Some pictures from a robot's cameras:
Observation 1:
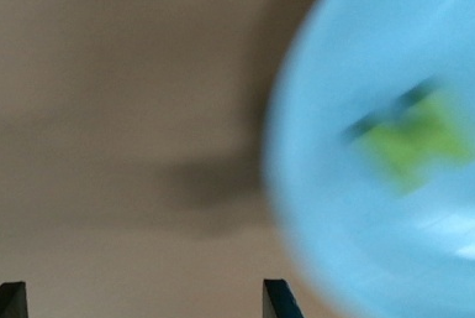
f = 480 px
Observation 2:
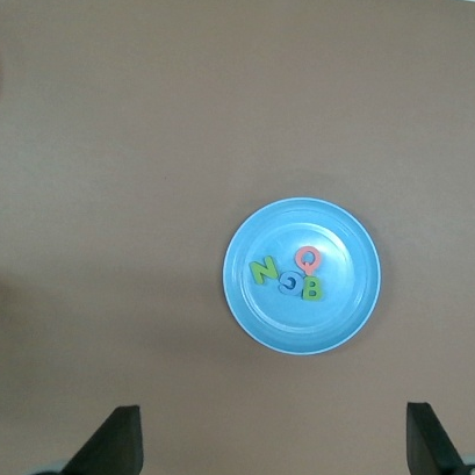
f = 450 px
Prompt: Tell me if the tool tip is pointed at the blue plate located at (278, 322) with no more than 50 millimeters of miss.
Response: nope

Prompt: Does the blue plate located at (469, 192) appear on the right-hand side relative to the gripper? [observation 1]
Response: yep

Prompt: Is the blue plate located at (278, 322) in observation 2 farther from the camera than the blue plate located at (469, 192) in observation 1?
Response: yep

